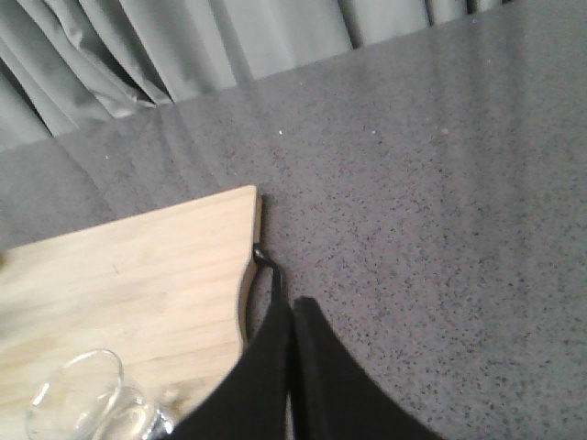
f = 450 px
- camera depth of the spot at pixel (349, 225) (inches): 14.5
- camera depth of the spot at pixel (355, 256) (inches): 13.4
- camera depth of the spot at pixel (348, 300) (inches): 12.2
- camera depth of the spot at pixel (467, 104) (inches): 17.7
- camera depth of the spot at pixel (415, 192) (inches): 14.7
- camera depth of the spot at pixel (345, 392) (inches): 2.9
